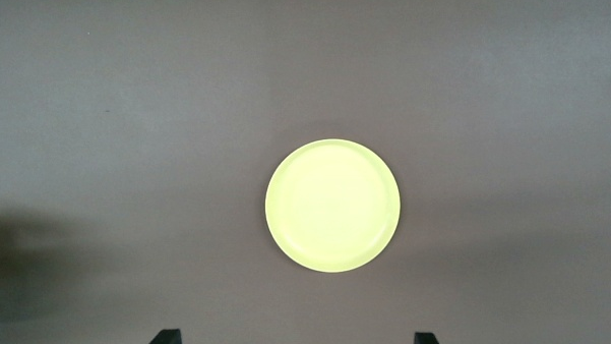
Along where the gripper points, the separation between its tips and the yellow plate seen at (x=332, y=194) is 38.8 centimetres.
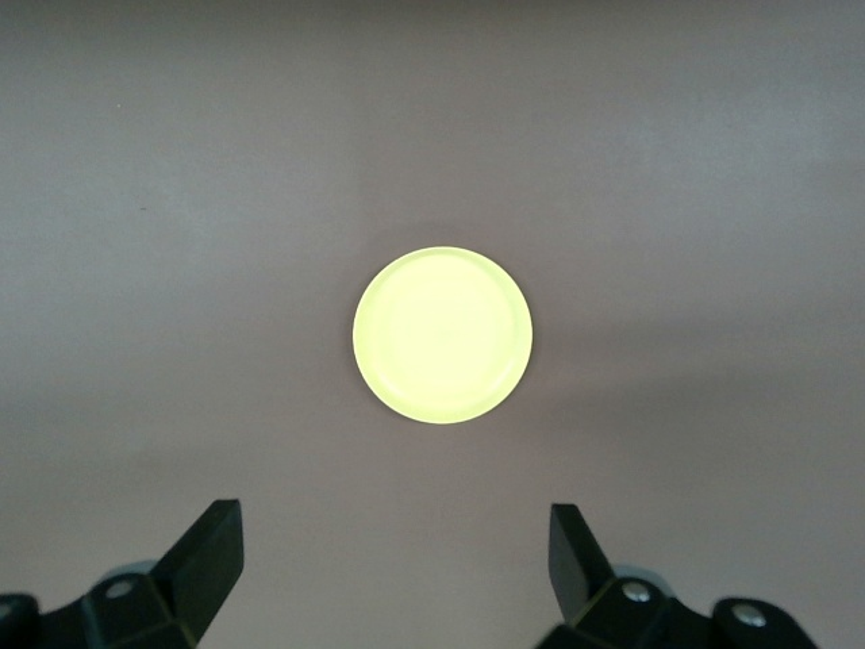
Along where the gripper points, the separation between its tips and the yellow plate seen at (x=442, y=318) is 38.7 centimetres.
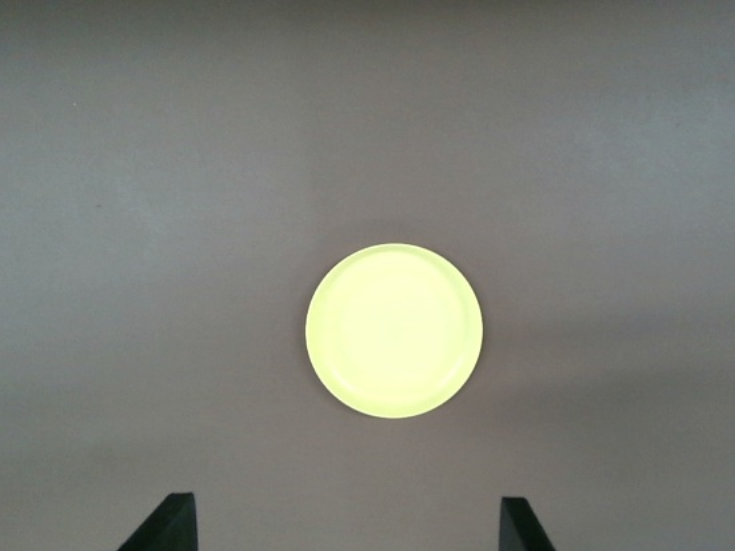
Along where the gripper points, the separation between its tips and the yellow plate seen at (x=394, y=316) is 38.7 centimetres.
